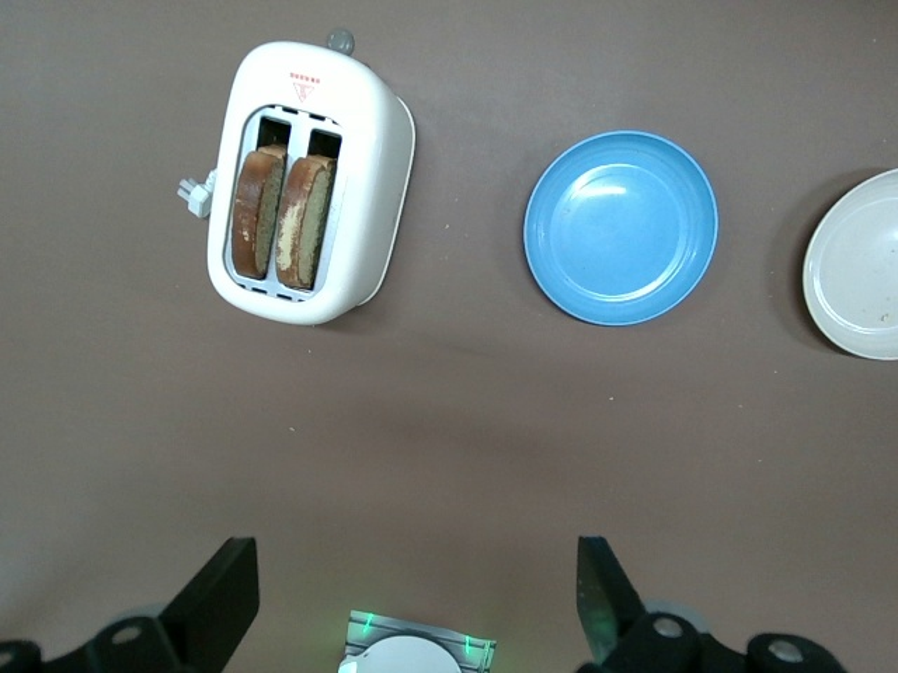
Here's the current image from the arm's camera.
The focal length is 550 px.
Bucketing x into two bins where bin 0 is the right half, which does the white toaster fall in, column 1 or column 0?
Column 1.
Seen through the back of a slide of this image, which side holds the white toaster, left or right?
Right.
